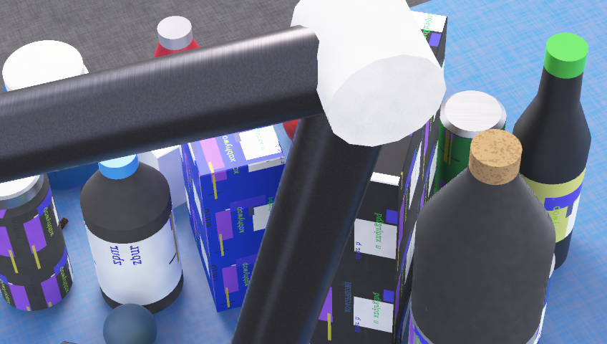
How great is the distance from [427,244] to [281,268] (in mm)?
129

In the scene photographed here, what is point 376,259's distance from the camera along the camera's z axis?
892 millimetres

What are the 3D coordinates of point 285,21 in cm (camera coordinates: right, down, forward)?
(-3.2, -26.4, 226.6)

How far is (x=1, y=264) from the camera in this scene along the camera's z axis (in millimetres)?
1020

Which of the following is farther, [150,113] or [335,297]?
[335,297]

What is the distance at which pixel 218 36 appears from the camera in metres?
2.244

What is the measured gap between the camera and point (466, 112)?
40.16 inches

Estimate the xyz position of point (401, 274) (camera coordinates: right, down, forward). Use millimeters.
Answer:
(72, 75, 947)

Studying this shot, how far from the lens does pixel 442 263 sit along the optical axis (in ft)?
2.597

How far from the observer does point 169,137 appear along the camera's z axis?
2.084 ft

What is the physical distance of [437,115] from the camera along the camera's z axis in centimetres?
99.3

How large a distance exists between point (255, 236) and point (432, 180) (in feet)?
0.513

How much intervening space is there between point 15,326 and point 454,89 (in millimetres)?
464

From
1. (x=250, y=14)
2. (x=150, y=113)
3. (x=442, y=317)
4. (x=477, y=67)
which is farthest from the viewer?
(x=250, y=14)

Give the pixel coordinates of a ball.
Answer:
[129, 325]

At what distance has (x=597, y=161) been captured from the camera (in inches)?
45.73

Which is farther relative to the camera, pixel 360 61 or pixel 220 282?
pixel 220 282

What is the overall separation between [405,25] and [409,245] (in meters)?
0.374
